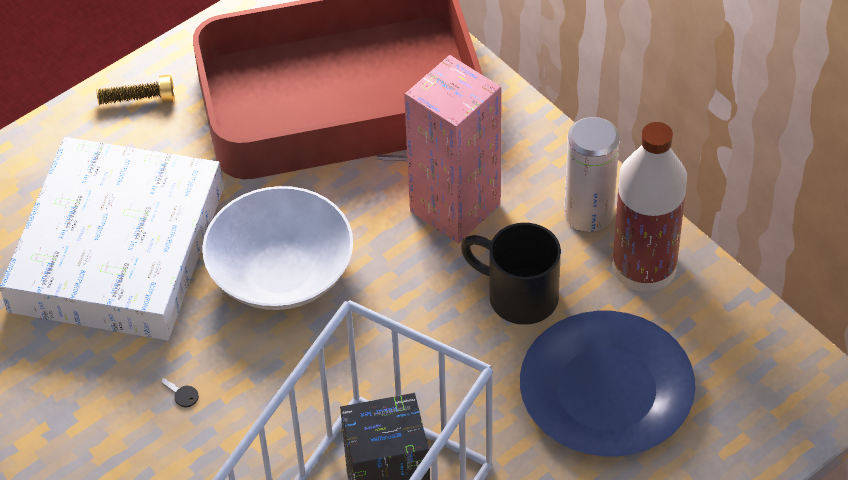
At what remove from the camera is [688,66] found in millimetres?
2440

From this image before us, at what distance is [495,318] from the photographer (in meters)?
2.178

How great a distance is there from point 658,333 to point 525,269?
0.162m

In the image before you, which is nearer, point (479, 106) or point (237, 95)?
point (479, 106)

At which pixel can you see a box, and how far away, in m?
(113,238), 2.195 m

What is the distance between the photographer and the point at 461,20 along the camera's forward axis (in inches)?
92.63

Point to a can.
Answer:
(591, 174)

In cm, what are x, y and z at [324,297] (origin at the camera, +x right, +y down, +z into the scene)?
(-10.4, 6.0, 219.9)

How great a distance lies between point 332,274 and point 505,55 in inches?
27.07

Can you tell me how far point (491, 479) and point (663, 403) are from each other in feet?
0.627

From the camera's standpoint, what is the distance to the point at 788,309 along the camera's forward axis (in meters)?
2.175

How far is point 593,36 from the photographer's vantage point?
2.577 m

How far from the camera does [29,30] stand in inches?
142.10

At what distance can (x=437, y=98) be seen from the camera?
83.10 inches

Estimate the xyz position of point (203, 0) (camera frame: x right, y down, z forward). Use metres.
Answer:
(-0.382, -0.415, 3.643)

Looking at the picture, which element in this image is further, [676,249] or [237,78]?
[237,78]

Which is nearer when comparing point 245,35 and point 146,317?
point 146,317

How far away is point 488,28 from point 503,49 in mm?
34

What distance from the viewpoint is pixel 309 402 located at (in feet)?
6.955
